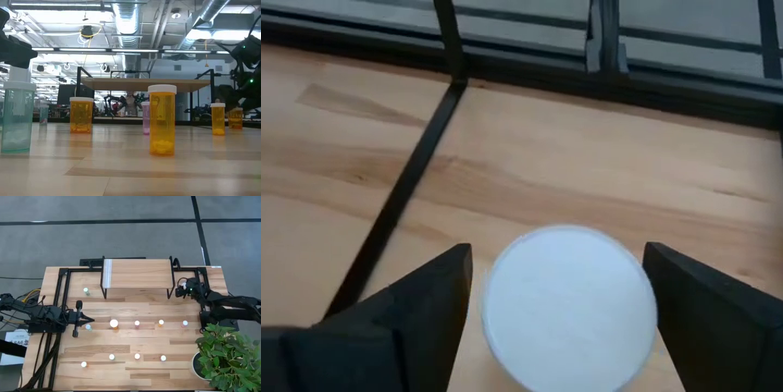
Please tell me the depth of point (710, 189) as seen from the camera. -> I'd estimate 18.2 cm.
depth from camera for the white cap near (568, 305) -> The camera is 8.0 cm from the white cap near (568, 305).
Out of point (374, 146) and point (593, 339), which one is the farther away? -> point (374, 146)
How much farther than point (773, 290) is point (445, 116) from the camera? -> It's 6.8 cm farther away.
How far is point (614, 93) located from point (593, 339)? -> My estimate is 17.4 cm.
How long would a straight line from the white cap near (568, 305) to point (773, 290) be? -> Somewhere around 12.5 cm.
How far back from the lens is point (374, 195)? -> 19.1 cm, roughly.
For the log: distance between point (445, 116) and point (374, 195)? -> I'd say 6.5 cm.
